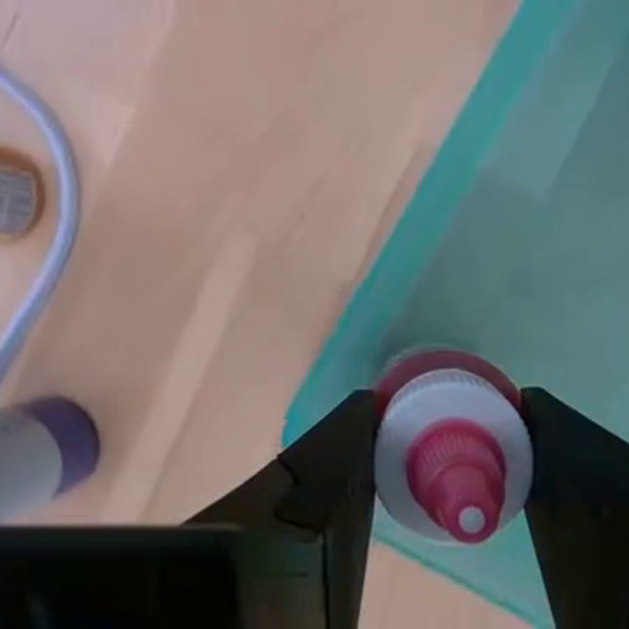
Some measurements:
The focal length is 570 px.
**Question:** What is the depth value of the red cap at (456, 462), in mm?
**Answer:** 80 mm

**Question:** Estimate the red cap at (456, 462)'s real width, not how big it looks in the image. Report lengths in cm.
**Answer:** 1.4 cm

